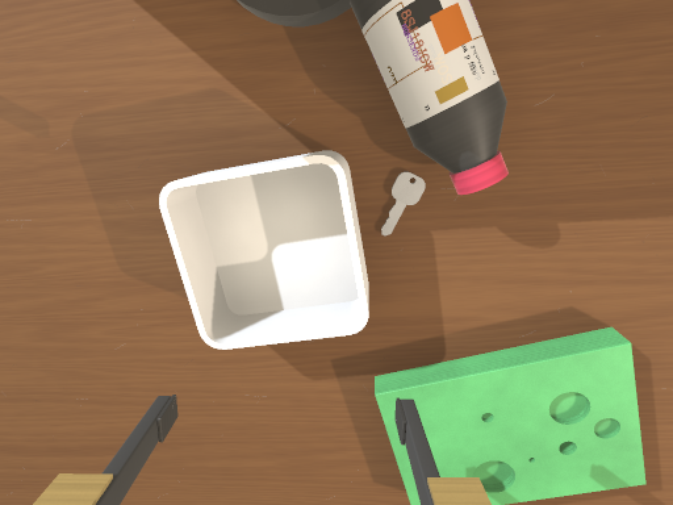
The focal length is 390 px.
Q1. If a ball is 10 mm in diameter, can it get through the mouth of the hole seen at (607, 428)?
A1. yes

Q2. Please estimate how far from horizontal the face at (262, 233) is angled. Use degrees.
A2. 0

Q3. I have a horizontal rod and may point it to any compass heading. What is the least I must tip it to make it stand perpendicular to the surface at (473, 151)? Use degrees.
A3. 59

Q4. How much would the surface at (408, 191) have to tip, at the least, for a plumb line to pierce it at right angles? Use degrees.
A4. 1

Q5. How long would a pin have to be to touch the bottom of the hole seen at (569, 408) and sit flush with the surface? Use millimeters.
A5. 6

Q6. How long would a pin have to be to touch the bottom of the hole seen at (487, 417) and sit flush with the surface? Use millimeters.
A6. 4

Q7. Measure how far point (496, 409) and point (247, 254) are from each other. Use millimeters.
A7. 211

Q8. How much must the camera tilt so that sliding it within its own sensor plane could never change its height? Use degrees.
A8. 18

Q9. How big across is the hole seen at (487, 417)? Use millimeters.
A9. 9

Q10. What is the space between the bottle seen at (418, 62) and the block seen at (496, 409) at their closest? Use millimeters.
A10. 129

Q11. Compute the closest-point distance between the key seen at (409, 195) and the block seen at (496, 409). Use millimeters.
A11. 109

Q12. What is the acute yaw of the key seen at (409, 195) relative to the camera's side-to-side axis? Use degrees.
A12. 65

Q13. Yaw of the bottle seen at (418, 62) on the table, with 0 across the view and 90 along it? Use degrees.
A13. 63

